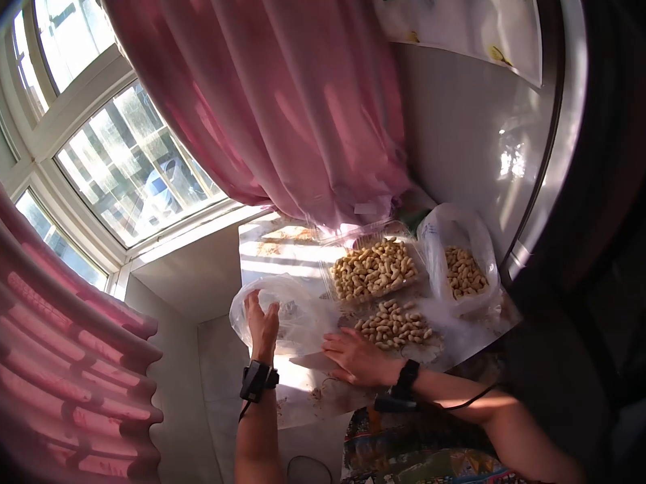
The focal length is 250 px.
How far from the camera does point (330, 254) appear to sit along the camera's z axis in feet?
2.116

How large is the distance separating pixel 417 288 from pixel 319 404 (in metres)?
0.327

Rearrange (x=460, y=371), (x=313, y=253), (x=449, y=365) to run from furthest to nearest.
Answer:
(x=313, y=253), (x=460, y=371), (x=449, y=365)

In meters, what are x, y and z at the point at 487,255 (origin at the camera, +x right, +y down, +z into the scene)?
(0.360, 0.031, 0.453)

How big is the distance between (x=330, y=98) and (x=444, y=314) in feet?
1.905

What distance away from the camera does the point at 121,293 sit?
74.6cm

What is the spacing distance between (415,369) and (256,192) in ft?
2.195

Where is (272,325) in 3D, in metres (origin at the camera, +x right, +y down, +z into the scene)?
(-0.090, 0.151, 0.424)

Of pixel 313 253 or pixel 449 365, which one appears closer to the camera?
pixel 449 365

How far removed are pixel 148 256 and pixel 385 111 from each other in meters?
1.036

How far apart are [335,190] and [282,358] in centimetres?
47.6

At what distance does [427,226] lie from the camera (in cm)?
48.8

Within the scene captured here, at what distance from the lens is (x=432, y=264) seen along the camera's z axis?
0.449m

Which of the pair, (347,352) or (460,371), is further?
(460,371)

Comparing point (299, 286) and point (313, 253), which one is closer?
point (299, 286)

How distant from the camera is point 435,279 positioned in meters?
0.436

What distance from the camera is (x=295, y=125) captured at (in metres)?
0.580

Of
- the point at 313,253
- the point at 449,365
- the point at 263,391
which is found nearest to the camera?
the point at 263,391

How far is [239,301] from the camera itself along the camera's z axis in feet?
1.607

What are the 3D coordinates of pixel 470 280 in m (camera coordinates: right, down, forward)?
(0.327, 0.086, 0.472)

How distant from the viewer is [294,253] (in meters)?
0.673

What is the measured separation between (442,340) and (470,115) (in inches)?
26.28

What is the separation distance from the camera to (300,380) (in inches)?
17.67
